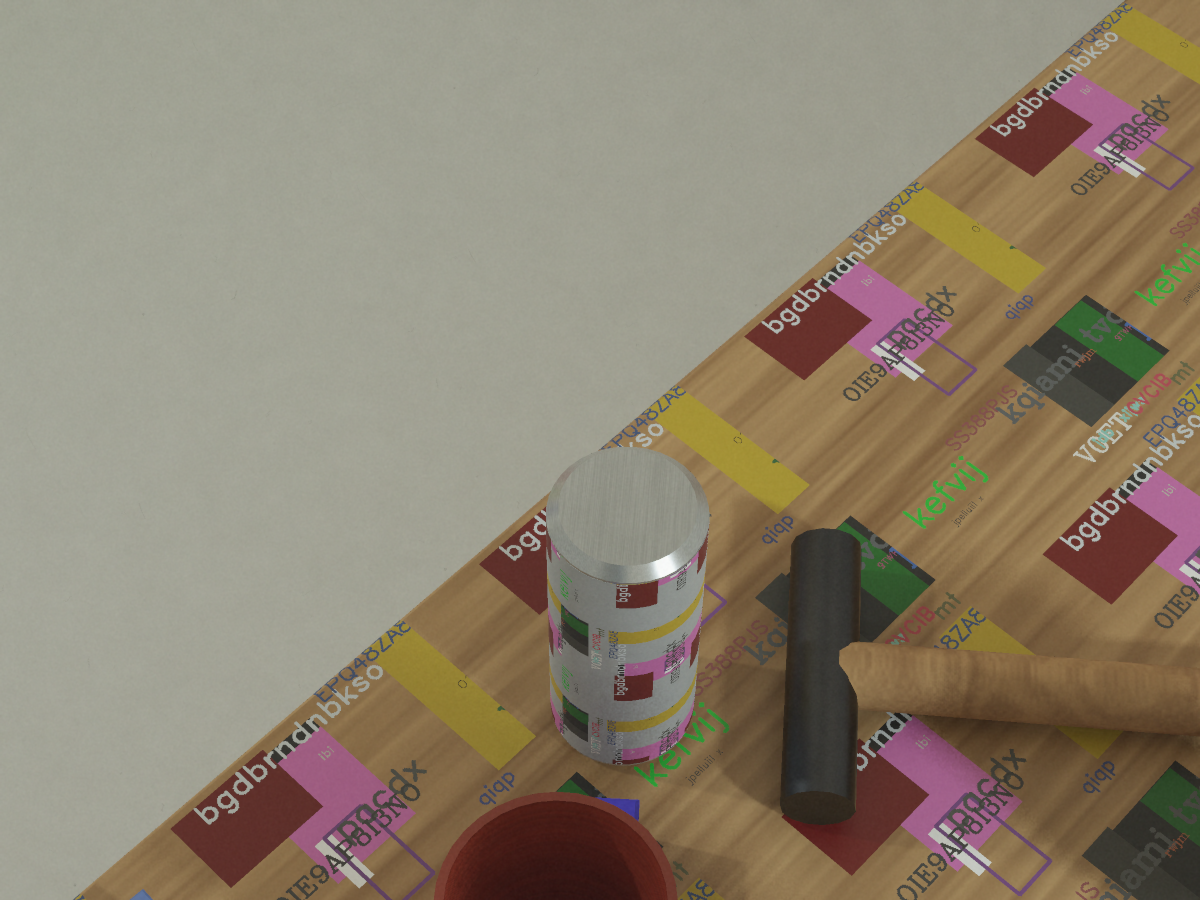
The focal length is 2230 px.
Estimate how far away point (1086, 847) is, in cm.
79.5
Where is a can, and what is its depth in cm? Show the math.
Location: (625, 602)
Edges: (548, 606), (701, 606)
Span in pixels = 701 - 548 = 153 px
Actual span ≈ 5.1 cm
Distance = focal length * actual span / span in pixels = 2230 * 5.1 / 153 = 74.3 cm
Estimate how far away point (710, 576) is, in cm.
86.0
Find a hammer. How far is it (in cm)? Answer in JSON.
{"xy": [930, 684], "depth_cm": 80.6}
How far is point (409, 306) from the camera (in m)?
2.036
